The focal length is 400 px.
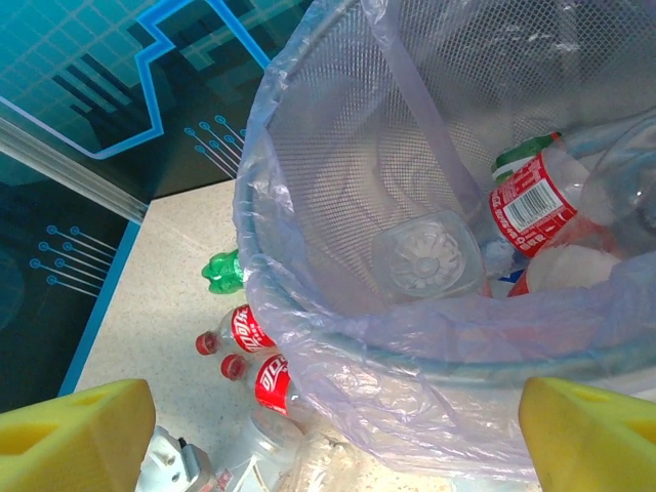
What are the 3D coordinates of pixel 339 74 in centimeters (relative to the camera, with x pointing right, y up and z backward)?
(0.7, 11.8, -26.7)

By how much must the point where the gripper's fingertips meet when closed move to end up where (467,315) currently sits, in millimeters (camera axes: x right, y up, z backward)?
(46, 12, -44)

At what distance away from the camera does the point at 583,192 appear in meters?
0.237

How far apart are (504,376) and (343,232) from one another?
0.185 metres

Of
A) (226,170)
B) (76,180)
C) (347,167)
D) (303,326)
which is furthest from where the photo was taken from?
(76,180)

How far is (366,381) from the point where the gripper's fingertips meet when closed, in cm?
5.1

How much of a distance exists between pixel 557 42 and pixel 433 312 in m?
0.238

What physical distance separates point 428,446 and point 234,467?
328mm

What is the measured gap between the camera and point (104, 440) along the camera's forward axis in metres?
0.075

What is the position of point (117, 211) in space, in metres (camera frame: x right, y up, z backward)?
(-0.479, 0.087, -0.900)

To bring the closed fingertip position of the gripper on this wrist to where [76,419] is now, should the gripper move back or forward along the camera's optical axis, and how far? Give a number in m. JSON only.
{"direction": "back", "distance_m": 0.023}

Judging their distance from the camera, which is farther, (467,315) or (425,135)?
(425,135)

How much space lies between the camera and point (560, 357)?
0.373ft

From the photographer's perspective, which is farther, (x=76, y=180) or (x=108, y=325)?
(x=76, y=180)

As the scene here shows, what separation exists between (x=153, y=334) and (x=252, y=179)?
1.813 feet

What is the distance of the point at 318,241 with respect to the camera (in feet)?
0.828

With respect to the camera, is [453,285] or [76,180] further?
[76,180]

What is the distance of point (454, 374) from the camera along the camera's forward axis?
4.82 inches

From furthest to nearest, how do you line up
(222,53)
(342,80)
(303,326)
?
(222,53), (342,80), (303,326)

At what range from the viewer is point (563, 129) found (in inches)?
12.78

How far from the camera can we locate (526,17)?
0.859 feet

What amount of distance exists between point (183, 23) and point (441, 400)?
0.517 metres

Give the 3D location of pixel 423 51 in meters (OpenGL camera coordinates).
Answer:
(0.066, 0.139, -0.280)

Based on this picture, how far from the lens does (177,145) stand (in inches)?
27.49

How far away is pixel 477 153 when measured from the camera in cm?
35.8

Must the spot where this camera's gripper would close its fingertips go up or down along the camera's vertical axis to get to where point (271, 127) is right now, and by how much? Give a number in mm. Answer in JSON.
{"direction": "up", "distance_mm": 107}

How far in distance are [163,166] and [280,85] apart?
23.55 inches
